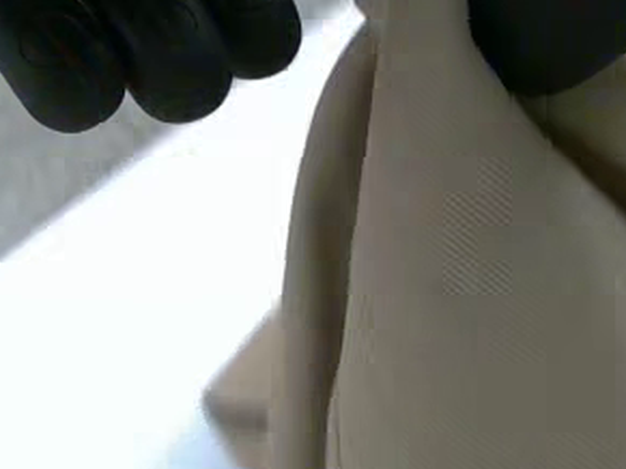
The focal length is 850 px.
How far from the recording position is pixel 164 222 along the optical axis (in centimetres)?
54.4

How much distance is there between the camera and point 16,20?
0.397 feet

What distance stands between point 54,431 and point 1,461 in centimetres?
3.0

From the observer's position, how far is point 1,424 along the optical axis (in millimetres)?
445

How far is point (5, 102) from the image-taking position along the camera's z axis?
0.590 meters

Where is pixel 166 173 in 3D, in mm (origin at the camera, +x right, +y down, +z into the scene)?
(-105, -44, 600)

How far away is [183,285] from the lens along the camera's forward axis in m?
0.473

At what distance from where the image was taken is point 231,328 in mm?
421

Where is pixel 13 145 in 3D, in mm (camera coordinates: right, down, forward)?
(-218, -65, 603)

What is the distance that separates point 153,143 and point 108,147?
3.5 cm

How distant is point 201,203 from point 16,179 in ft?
0.538

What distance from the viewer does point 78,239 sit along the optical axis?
0.583m

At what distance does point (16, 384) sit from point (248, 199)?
0.169 m

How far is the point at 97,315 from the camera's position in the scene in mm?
491
